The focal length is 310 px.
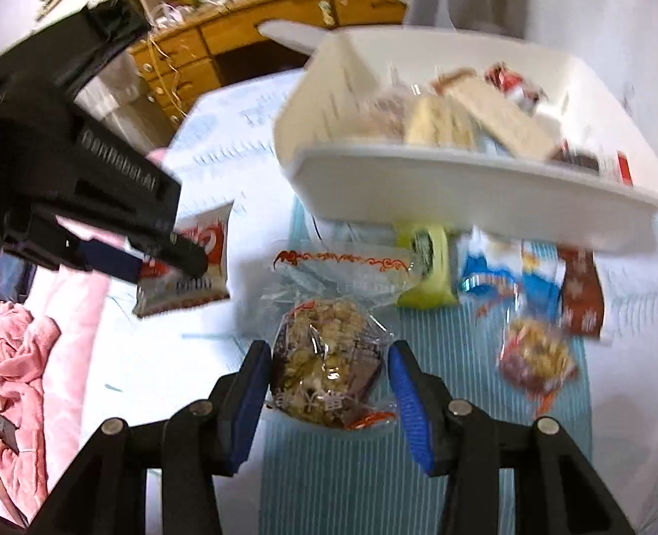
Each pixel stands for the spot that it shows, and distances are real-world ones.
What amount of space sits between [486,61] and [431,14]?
17.6 cm

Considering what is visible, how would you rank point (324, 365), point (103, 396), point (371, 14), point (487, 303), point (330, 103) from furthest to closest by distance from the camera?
1. point (371, 14)
2. point (330, 103)
3. point (103, 396)
4. point (487, 303)
5. point (324, 365)

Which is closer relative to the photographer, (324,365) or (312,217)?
(324,365)

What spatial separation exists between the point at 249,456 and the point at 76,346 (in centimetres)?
45.7

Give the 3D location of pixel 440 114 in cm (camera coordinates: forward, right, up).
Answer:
(21.7, 8.9, 12.3)

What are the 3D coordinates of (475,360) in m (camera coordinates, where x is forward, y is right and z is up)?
(0.184, 0.098, -0.062)

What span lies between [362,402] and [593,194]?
0.630ft

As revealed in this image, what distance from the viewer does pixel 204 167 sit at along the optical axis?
34.3cm

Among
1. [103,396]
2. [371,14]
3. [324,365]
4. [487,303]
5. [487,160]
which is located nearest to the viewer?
[324,365]

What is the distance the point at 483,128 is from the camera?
226mm

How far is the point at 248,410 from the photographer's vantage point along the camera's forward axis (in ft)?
0.277

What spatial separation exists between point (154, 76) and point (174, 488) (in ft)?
4.658

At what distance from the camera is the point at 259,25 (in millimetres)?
832

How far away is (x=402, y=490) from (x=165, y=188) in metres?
0.203

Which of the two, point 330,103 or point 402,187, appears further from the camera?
point 330,103

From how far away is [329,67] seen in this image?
0.290 m

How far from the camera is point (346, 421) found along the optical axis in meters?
0.105

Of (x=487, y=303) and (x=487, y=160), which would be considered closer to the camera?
(x=487, y=160)

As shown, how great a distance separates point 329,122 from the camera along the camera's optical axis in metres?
0.309

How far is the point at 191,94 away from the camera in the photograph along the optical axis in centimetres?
106.6

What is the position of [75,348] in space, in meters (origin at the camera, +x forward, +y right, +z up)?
(0.404, -0.453, -0.146)

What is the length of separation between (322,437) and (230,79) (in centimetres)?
134.0

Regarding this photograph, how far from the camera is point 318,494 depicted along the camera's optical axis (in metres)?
0.159
